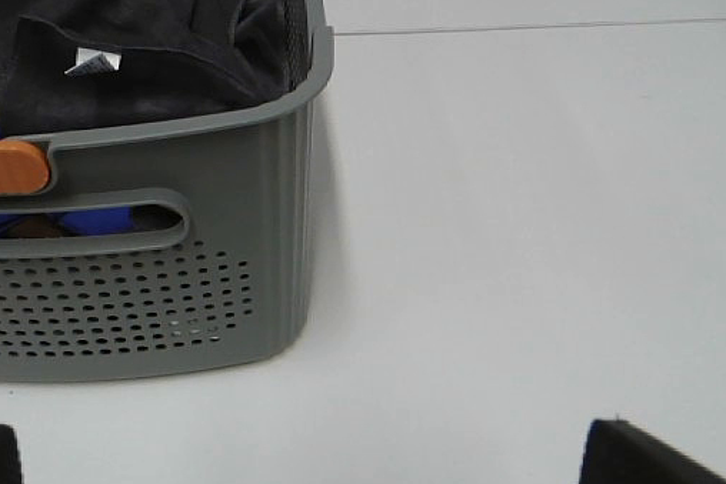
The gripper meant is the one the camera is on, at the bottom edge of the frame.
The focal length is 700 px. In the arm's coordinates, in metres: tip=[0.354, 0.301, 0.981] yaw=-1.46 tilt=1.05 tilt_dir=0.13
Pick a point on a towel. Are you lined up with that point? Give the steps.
Towel: pixel (135, 49)
Spot straight below the gripper: below the picture
Offset right in the picture ≈ -0.101 m
Offset up in the picture ≈ 0.337 m
Picture right, in the arm's axes = (cos(yaw), sin(yaw)) = (cos(-1.46), sin(-1.46)) = (0.111, -0.994)
Picture up, in the arm's axes = (-sin(yaw), cos(yaw)) = (0.994, 0.111)
Move = offset right * picture right + offset up * picture up = -0.101 * (0.111, -0.994) + 0.337 * (0.994, 0.111) = (0.324, 0.138) m
New position = tip + move = (0.354, 0.301) + (0.324, 0.138) = (0.678, 0.439) m
Length of the move = sqrt(0.324^2 + 0.138^2) = 0.352 m
Lined up (within 0.02 m)? 0.352 >= 0.02, so no
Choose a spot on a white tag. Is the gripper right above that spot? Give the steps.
White tag: pixel (93, 62)
Spot straight below the gripper: below the picture
Offset right in the picture ≈ -0.124 m
Offset up in the picture ≈ 0.322 m
Picture right, in the arm's axes = (cos(yaw), sin(yaw)) = (cos(-1.46), sin(-1.46)) = (0.111, -0.994)
Picture up, in the arm's axes = (-sin(yaw), cos(yaw)) = (0.994, 0.111)
Move = offset right * picture right + offset up * picture up = -0.124 * (0.111, -0.994) + 0.322 * (0.994, 0.111) = (0.306, 0.159) m
New position = tip + move = (0.354, 0.301) + (0.306, 0.159) = (0.660, 0.460) m
Length of the move = sqrt(0.306^2 + 0.159^2) = 0.345 m
Lined up (within 0.02 m)? 0.345 >= 0.02, so no
